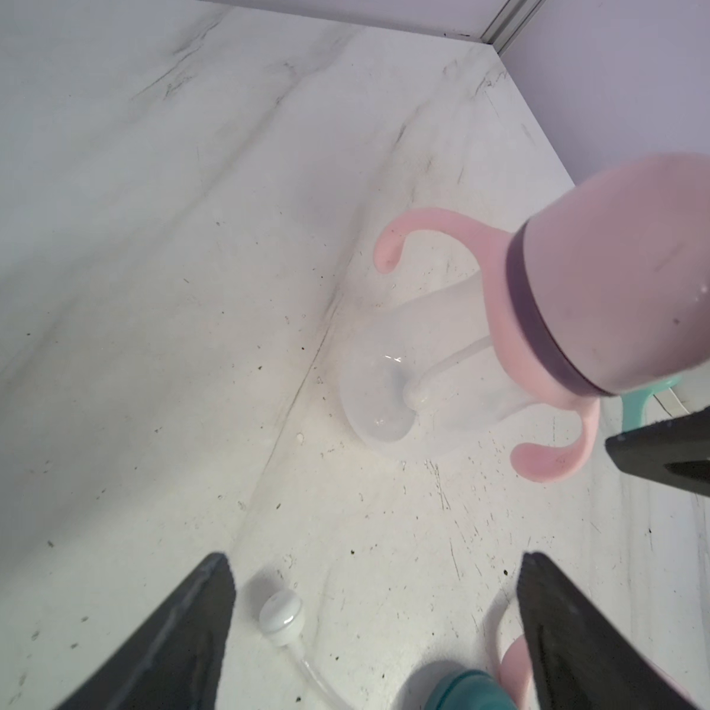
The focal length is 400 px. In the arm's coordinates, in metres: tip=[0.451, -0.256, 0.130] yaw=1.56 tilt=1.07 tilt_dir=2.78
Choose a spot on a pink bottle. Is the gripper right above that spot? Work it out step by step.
Pink bottle: pixel (635, 277)
Going straight down, the gripper lands at: (254, 578)
Offset right in the image ~ 0.049 m
Offset up in the image ~ 0.069 m
Image right, in the arm's axes = (cos(yaw), sin(yaw)) = (cos(1.56), sin(1.56)) = (0.011, 1.000)
Image up, in the arm's axes = (-sin(yaw), cos(yaw)) = (-1.000, 0.011)
Move = offset right * image right + offset up * image up = 0.049 * (0.011, 1.000) + 0.069 * (-1.000, 0.011) = (-0.068, 0.050) m
New position = tip + move = (0.451, -0.256) + (-0.068, 0.050) = (0.383, -0.206) m
Distance to move = sqrt((-0.068)**2 + 0.050**2) = 0.084 m
Lined up (within 0.02 m)? 0.084 >= 0.02, so no
